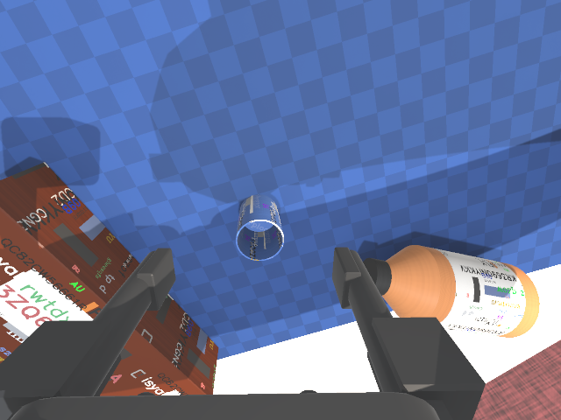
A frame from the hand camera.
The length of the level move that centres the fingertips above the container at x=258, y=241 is 2.6 cm.
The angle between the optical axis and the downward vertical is 26°.
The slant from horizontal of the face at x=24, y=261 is 0°.
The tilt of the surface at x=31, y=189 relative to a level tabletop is 90°.
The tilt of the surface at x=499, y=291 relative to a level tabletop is 43°.
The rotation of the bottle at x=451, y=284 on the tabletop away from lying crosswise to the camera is 15°.
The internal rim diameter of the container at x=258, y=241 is 3.2 cm.
